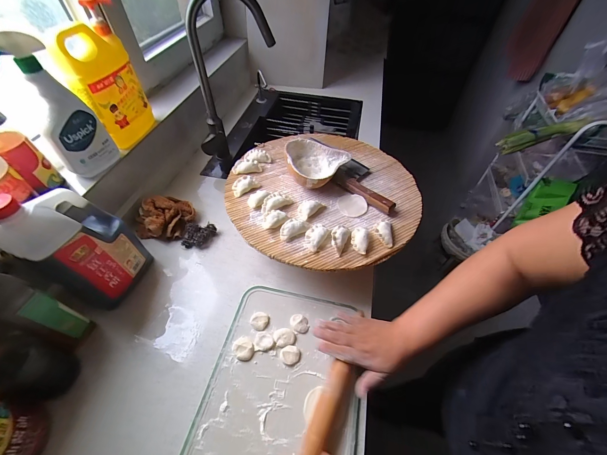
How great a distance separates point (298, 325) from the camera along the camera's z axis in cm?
49.6

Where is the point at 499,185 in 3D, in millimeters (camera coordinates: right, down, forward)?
(1107, -235, 1482)

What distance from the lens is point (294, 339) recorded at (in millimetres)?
487

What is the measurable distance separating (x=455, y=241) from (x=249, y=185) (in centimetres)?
117.7

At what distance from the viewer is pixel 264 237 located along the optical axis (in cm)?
49.4

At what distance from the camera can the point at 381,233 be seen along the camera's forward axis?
0.487 m

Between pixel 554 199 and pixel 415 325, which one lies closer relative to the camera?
pixel 415 325

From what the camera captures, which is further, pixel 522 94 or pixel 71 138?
pixel 522 94

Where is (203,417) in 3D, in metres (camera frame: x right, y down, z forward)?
(-0.158, 0.299, 0.415)

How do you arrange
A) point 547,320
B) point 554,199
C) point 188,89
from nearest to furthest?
point 547,320, point 188,89, point 554,199

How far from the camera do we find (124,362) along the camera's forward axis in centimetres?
46.2

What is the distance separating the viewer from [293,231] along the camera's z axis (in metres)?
0.488

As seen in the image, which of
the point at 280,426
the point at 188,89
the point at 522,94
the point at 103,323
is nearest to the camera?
the point at 280,426

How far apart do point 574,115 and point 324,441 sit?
52.89 inches

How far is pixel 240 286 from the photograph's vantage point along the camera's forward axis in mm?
566

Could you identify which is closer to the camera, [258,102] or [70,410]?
[70,410]

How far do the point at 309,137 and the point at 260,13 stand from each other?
29.3 cm

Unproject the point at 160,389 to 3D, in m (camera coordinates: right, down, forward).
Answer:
(-0.239, 0.271, 0.440)

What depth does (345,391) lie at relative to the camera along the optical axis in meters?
0.419

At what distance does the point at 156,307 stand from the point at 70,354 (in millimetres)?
147

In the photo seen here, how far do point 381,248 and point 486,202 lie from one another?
4.659ft

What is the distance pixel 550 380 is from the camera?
0.198 metres

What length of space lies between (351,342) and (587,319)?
30.8cm
